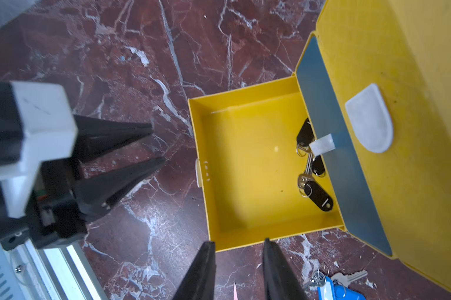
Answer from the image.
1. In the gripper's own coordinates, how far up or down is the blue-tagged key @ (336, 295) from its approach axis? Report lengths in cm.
down by 21.6 cm
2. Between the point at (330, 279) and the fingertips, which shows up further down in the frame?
the point at (330, 279)
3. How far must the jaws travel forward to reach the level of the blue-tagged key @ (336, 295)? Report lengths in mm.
~92 mm
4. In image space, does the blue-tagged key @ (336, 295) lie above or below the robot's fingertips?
below
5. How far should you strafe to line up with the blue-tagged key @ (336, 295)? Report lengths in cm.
right by 13.3 cm
